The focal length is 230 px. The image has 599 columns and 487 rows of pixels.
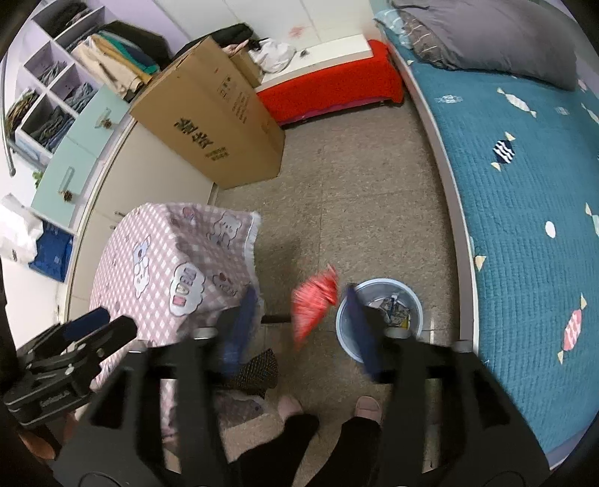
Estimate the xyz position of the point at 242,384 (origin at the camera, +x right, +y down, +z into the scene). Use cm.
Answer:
(-17.6, 45.8, 56.4)

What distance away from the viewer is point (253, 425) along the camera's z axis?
0.781 metres

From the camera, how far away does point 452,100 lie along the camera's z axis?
1.763 feet

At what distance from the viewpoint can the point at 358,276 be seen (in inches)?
35.62

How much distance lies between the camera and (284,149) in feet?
4.528

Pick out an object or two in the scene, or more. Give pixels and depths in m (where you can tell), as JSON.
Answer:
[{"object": "speckled floor", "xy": [356, 195], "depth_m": 1.052}, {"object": "bed", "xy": [524, 224]}, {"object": "checked tablecloth", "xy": [168, 262], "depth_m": 0.337}, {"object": "bin", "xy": [398, 301]}]

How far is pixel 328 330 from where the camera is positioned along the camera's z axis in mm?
865

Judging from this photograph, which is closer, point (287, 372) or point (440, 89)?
point (440, 89)

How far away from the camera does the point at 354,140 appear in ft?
3.876

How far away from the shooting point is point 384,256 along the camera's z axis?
35.05 inches

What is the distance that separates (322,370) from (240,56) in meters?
1.558

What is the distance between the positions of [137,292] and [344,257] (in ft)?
2.575

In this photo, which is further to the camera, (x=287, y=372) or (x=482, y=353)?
(x=287, y=372)

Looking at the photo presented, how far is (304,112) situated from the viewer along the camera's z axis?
4.099ft

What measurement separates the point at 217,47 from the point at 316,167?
2.772 ft

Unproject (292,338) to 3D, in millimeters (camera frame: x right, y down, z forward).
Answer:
(-38, 460, 909)

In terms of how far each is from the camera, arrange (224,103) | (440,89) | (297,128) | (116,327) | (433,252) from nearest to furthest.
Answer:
(116,327), (440,89), (433,252), (224,103), (297,128)

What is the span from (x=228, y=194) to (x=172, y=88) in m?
0.806
